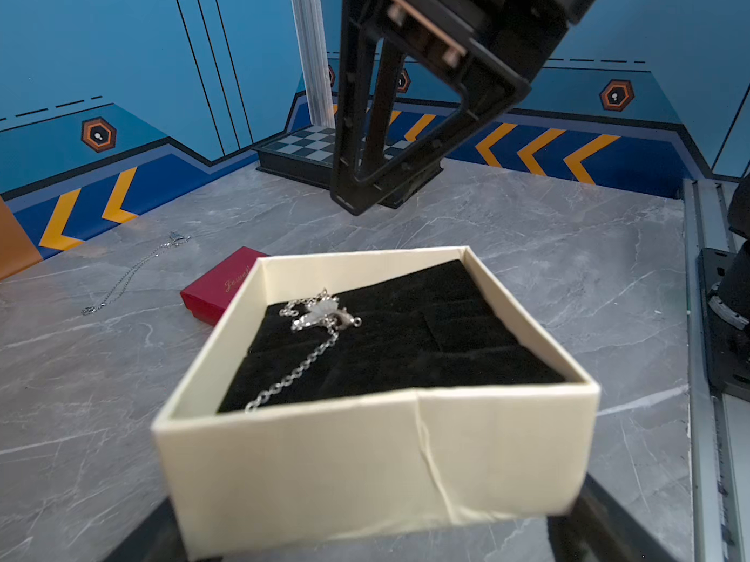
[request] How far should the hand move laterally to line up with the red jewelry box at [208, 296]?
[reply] 0.173 m left
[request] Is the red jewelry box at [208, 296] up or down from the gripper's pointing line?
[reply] down
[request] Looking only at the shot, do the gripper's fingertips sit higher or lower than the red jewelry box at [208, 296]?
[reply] lower
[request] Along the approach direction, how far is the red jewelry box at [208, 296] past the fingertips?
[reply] 0.233 m
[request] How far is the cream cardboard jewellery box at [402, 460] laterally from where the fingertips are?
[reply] 0.002 m right
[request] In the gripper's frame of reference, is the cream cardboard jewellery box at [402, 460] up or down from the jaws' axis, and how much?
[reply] 0.030 m up
